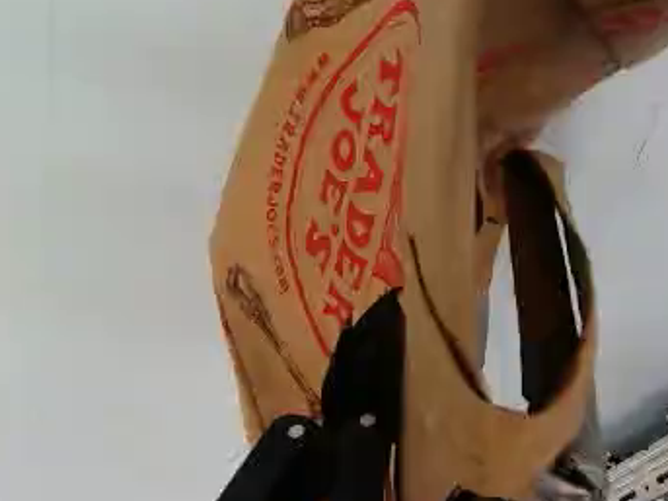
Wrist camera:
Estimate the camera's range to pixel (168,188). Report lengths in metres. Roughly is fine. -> 0.47 metres
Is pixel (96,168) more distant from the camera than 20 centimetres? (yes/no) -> yes
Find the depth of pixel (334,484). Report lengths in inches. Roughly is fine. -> 5 inches
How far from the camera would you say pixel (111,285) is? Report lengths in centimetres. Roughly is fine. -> 55 centimetres
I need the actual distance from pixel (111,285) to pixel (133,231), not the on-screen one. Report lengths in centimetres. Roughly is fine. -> 8 centimetres
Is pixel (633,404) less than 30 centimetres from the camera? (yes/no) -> no
